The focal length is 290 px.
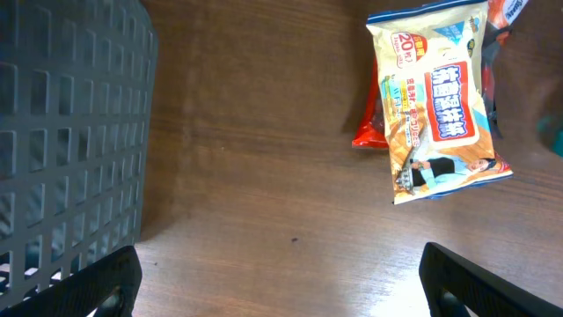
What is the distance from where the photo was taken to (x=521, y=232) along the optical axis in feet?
1.31

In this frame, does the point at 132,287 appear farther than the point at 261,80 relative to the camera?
No

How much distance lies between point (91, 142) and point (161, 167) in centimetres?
14.5

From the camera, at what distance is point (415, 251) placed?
0.41 meters

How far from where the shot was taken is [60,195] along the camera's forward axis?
0.732ft

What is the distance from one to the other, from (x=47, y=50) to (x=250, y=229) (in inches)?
11.75

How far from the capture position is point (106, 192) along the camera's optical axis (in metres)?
0.29

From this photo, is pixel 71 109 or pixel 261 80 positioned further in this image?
pixel 261 80

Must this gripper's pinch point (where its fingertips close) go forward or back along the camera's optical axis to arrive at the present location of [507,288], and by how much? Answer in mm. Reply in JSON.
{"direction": "back", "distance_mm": 29}

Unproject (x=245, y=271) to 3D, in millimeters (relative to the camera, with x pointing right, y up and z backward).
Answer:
(-53, -163, -413)

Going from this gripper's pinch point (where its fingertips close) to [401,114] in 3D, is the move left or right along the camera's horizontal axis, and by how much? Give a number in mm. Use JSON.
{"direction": "right", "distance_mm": 136}

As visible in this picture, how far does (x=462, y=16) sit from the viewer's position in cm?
29.8

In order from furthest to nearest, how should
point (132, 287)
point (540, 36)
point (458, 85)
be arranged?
point (540, 36), point (458, 85), point (132, 287)

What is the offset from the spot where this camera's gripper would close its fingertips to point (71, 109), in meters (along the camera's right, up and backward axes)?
(-0.164, 0.072, -0.125)

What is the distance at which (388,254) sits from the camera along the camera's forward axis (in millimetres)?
407

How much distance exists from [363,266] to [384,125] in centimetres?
20.8

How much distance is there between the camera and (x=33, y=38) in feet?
0.57

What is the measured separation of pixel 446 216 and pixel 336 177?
6.53 inches

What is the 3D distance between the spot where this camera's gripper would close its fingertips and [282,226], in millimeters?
315

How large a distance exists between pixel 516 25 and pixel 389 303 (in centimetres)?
41.4

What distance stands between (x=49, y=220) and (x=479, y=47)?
1.403 feet

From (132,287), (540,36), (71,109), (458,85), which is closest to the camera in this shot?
(132,287)

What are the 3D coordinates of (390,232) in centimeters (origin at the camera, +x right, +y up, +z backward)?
(15.2, -10.4, -40.3)

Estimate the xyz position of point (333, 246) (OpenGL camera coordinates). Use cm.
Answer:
(7.3, -12.5, -40.7)

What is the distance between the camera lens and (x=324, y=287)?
16.34 inches

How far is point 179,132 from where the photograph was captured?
1.275ft

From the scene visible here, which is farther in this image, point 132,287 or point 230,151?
point 230,151
